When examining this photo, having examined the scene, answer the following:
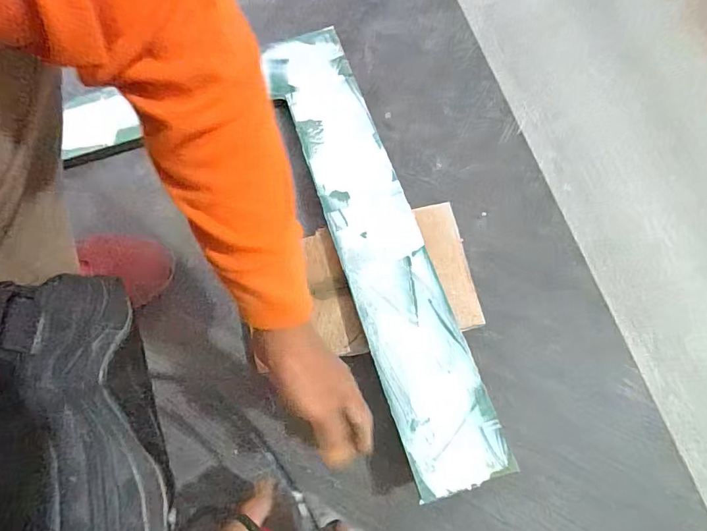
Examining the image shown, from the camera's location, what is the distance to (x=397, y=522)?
1.559ft

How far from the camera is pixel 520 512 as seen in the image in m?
0.479

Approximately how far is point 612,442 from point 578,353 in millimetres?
100

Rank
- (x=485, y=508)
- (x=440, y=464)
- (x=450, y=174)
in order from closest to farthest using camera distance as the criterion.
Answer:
(x=440, y=464) < (x=485, y=508) < (x=450, y=174)

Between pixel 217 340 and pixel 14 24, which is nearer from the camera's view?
pixel 14 24

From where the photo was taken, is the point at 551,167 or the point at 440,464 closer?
the point at 440,464

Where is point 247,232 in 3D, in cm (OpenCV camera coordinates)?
(-7.0, -2.1, 29.3)

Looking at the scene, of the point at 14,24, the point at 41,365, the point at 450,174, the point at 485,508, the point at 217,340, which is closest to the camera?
the point at 14,24

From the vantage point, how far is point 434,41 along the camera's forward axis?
2.173 ft

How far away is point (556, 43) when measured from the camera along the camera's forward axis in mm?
650

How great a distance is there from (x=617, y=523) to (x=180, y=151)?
0.555 meters

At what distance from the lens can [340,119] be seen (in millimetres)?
587

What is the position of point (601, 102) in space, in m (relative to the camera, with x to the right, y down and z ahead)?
(0.343, -0.225, 0.617)

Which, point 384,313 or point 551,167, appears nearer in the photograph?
point 384,313

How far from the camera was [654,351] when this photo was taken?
531 mm

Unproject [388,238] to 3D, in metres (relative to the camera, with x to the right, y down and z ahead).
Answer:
(0.042, -0.032, 0.528)

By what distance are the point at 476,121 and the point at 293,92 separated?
0.843 ft

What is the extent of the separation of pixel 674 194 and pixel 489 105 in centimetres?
26.9

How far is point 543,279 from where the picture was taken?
55.0cm

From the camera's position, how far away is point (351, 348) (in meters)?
0.517

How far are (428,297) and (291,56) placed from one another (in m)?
0.403

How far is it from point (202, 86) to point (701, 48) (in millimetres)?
743

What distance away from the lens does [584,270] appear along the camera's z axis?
0.549m
